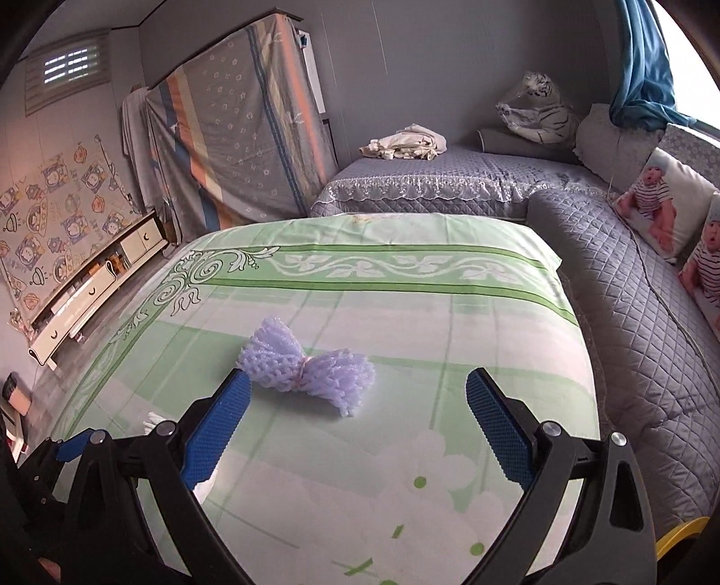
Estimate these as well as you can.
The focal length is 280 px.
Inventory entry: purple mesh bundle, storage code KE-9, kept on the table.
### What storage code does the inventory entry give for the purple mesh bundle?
The storage code given for the purple mesh bundle is KE-9.

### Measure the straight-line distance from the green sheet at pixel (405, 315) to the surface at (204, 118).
approx. 85.3 inches

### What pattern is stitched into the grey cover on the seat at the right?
The grey cover has a quilted diamond pattern.

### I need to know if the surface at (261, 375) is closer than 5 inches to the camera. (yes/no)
no

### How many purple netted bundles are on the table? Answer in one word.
One

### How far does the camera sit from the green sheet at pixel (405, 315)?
approx. 11.0 inches

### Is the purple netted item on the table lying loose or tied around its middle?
Tied around its middle

